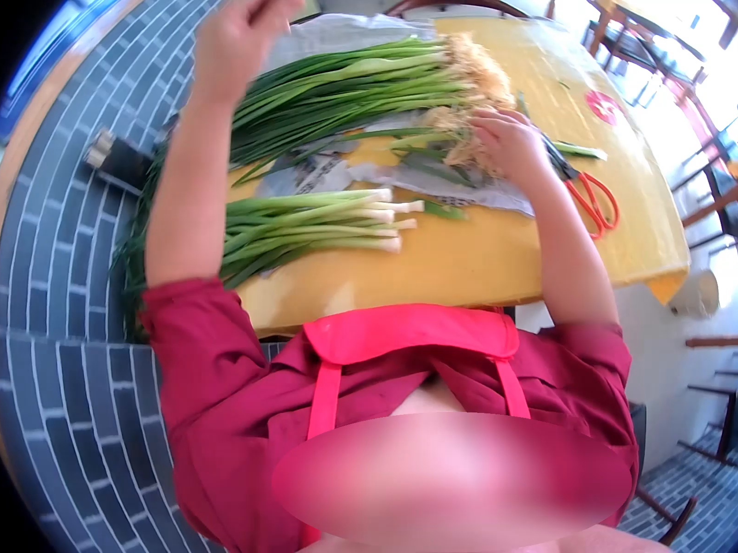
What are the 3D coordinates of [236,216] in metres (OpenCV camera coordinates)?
(-0.205, -0.092, 0.395)

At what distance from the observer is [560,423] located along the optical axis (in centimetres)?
15.6

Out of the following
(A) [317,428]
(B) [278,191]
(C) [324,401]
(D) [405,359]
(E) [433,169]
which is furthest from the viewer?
(B) [278,191]

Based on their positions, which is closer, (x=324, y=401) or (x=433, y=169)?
(x=324, y=401)

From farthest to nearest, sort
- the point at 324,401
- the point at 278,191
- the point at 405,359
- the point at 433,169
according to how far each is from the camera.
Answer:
the point at 278,191
the point at 433,169
the point at 405,359
the point at 324,401

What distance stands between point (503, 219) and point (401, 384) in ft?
0.877

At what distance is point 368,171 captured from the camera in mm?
393

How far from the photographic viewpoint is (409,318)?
27.9cm

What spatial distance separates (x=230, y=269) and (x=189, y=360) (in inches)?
9.49

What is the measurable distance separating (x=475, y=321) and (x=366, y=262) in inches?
7.58

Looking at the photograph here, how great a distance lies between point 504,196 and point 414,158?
5.73 inches

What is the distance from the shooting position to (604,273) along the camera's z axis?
251 millimetres

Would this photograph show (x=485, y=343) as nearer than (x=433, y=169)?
Yes

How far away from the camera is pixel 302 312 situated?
0.506 metres

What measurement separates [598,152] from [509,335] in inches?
13.66

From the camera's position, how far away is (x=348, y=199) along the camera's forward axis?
1.178 ft

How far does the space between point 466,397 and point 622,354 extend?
20.9cm

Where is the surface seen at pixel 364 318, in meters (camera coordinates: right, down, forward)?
(-0.005, 0.043, 0.285)

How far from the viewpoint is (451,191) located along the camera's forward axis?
0.367 metres

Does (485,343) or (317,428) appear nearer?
(317,428)

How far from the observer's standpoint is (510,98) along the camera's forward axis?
1.166ft

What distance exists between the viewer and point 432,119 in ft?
1.259

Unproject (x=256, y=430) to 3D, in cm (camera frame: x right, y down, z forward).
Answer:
(-8.1, 10.5, 16.4)
